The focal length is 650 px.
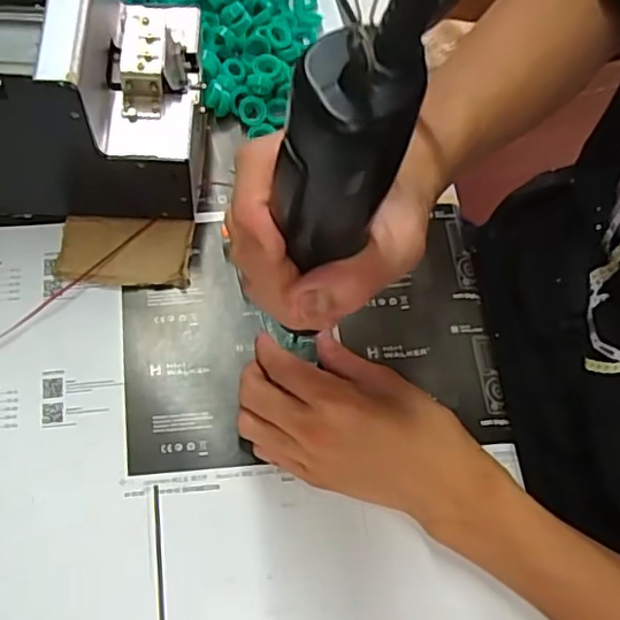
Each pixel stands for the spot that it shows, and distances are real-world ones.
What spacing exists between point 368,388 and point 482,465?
75 millimetres

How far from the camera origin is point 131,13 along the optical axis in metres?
0.41

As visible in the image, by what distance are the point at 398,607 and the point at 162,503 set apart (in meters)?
0.16

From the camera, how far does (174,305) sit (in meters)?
0.45

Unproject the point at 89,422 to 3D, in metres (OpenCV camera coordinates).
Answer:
(-0.149, 0.075, 0.413)

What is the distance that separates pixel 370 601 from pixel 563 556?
0.364 feet

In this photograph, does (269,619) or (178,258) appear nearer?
(269,619)

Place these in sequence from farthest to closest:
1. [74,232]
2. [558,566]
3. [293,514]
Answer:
[74,232] → [293,514] → [558,566]

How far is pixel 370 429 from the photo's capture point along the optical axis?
37.0 centimetres

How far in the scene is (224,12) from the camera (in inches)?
20.66

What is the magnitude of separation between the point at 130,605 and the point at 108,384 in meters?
0.14

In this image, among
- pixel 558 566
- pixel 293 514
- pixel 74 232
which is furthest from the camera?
pixel 74 232

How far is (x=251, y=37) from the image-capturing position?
526mm

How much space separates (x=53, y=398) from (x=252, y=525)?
156 mm

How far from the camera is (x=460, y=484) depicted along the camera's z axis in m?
0.38

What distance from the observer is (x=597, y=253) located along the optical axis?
492 millimetres

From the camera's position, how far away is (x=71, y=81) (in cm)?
33.5

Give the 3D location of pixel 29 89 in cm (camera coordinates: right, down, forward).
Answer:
(-15.1, -11.7, 33.2)

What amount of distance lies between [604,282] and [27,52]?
1.232 ft

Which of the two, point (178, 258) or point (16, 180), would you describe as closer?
point (16, 180)

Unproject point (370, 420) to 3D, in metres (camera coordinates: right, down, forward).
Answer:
(0.030, 0.062, 0.370)

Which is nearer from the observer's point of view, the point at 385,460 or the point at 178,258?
the point at 385,460

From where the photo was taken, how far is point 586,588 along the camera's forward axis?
36.9cm
